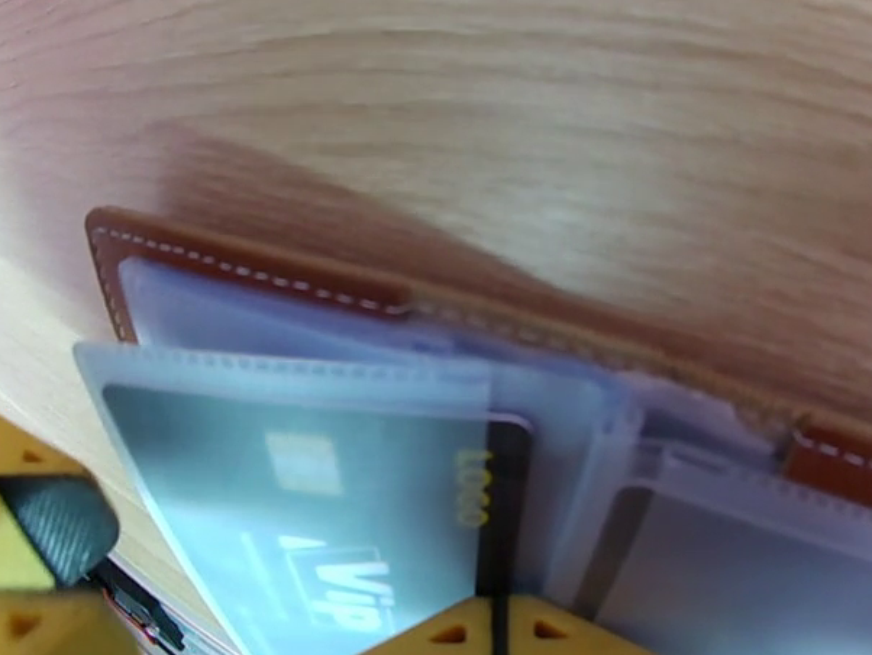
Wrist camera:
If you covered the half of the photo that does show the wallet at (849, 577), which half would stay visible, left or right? left
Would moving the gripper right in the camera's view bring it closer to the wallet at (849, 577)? yes
